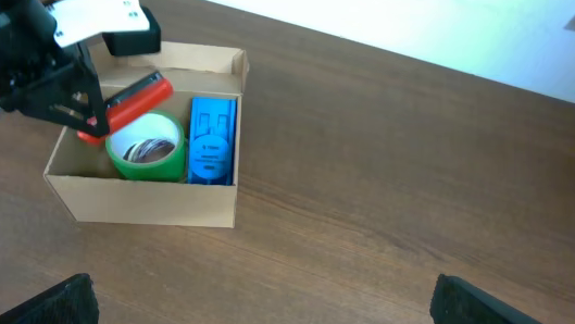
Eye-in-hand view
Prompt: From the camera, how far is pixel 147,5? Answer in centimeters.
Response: 68.7cm

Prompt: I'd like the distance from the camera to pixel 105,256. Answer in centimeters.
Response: 39.4cm

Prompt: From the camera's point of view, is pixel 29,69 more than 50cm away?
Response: no

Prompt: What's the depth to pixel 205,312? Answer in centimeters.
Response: 37.7cm

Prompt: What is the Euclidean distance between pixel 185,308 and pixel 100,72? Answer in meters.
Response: 0.335m

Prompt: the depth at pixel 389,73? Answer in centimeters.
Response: 67.9cm

